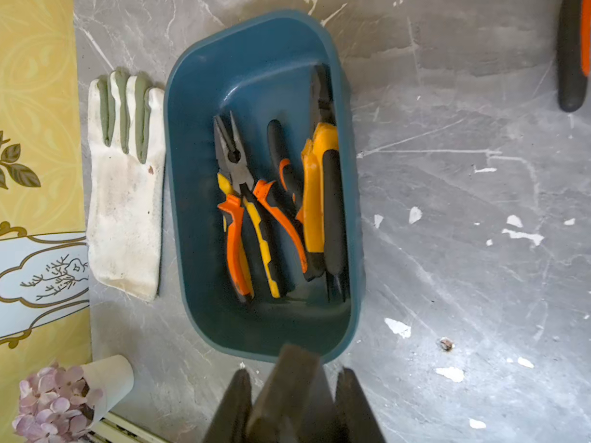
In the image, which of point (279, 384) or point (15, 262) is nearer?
point (279, 384)

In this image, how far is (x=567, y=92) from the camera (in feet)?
0.67

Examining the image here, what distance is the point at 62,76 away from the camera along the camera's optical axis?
1.565 ft

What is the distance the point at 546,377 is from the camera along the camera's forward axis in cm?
23.8

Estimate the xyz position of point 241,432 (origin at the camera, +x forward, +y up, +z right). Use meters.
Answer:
(0.068, -0.040, -0.011)

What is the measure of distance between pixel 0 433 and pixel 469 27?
2.282ft

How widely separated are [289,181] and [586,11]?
0.722ft

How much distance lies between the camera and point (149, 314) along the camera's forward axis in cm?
41.2

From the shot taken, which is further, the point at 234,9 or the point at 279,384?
the point at 234,9

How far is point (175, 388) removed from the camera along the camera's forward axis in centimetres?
40.2

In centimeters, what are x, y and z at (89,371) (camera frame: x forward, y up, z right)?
(40.0, -17.0, -25.2)

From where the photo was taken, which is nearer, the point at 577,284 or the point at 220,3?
the point at 577,284

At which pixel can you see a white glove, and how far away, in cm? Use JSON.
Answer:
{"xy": [125, 212], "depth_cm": 40.3}

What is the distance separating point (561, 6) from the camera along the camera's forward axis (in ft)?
0.70

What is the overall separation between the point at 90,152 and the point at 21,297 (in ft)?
0.72

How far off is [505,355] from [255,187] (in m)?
0.23

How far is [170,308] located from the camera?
39.5cm

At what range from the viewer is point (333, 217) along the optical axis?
226 millimetres
